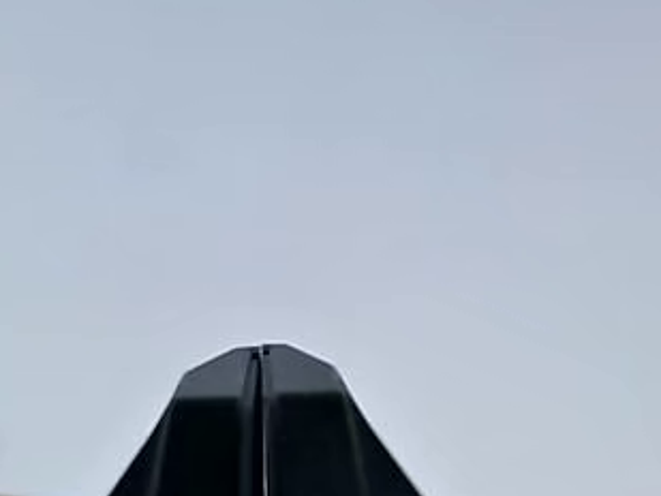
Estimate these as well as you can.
The real-world distance between the spot at (437, 313) and the spot at (418, 152) is approximately 0.138 metres.
Along the camera's viewing axis, the spot at (244, 54) is 0.546 metres out.
Seen from the camera, the spot at (334, 430) lies at a depth of 0.068 metres.
Relative to the camera, the spot at (437, 313) sits at a depth of 0.566 metres.
In camera coordinates, the spot at (418, 152) has a depth of 0.561 metres.
Along the camera's viewing axis, the spot at (306, 110) is 0.552 metres out.
By my estimate, the spot at (193, 11) is 0.542 metres from the camera.
The camera sees the spot at (324, 264) at a depth of 0.556 metres.
